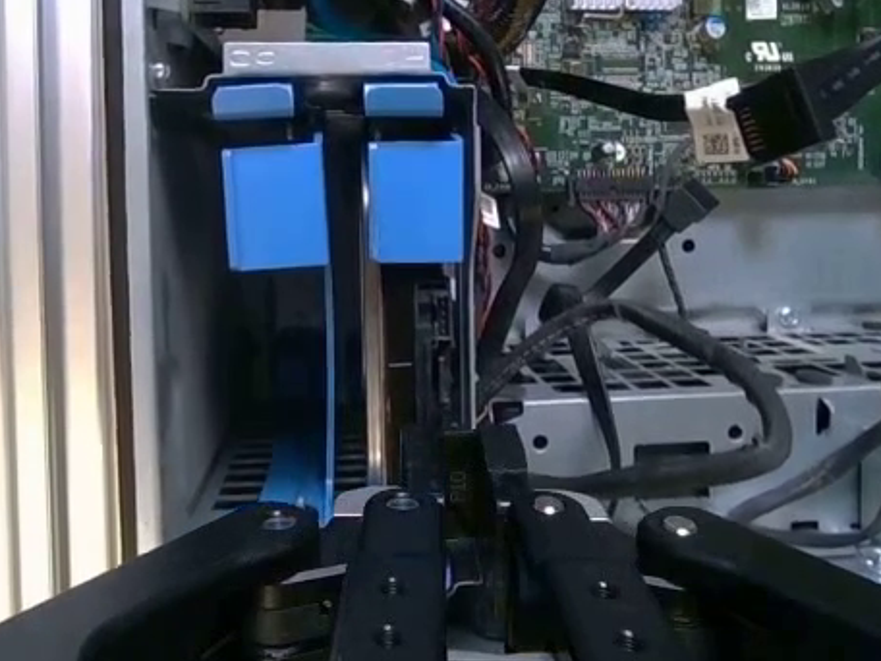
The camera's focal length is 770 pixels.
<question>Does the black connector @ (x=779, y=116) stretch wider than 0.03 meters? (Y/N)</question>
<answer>N</answer>
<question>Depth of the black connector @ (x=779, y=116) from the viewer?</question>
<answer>131 millimeters</answer>
